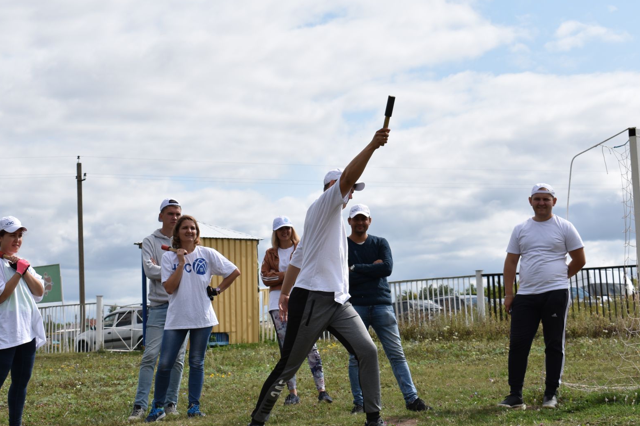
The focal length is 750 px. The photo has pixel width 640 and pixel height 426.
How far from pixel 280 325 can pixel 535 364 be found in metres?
4.97

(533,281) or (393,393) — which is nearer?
(533,281)

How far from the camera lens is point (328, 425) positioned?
6348 mm

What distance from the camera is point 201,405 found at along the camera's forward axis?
8470 mm

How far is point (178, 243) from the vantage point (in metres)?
7.46

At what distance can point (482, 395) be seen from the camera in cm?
820

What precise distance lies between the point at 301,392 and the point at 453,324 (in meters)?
8.42

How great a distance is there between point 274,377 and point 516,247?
3.07 metres

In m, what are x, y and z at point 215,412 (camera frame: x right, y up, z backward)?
(-1.11, -2.12, -7.90)

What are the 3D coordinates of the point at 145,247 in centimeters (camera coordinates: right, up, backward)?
(-184, -36, -782)

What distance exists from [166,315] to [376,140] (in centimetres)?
339

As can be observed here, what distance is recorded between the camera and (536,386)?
858cm

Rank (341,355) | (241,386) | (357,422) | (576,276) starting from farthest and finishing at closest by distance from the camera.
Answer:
1. (576,276)
2. (341,355)
3. (241,386)
4. (357,422)

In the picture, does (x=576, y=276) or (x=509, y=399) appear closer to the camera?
(x=509, y=399)

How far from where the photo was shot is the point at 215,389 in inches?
393

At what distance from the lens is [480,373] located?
35.3 ft

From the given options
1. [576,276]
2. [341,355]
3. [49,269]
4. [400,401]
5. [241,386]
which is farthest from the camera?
[49,269]

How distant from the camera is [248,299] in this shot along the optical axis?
19.1 metres

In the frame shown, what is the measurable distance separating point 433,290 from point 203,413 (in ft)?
36.9

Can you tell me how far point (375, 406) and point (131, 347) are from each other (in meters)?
14.7

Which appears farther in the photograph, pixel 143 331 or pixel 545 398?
pixel 143 331

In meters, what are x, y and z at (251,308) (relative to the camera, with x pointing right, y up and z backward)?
(-1.77, -2.46, -19.08)

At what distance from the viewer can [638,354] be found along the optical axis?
9.35 meters
